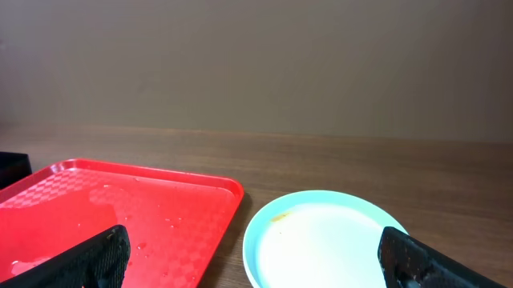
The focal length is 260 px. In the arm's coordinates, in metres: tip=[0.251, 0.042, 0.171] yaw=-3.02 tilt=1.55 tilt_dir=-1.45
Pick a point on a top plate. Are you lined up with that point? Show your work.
Top plate: pixel (325, 239)
Spot straight below the gripper: below the picture
Error right in the picture ≈ 0.080 m
Error up in the picture ≈ 0.168 m
Picture right, in the arm's axes = (cos(yaw), sin(yaw)) = (cos(-3.02), sin(-3.02)) = (-0.993, -0.121)
Picture up, in the arm's axes = (-sin(yaw), cos(yaw)) = (0.121, -0.993)
Move = error right × picture right + error up × picture up = 0.080 × (-0.993, -0.121) + 0.168 × (0.121, -0.993) = (-0.059, -0.177) m
New position = tip + move = (0.251, 0.042) + (-0.059, -0.177) = (0.192, -0.135) m
Length of the move = √((-0.059)² + (-0.177)²) = 0.187 m
Lined up (within 0.02 m)? 0.187 ≥ 0.02, so no
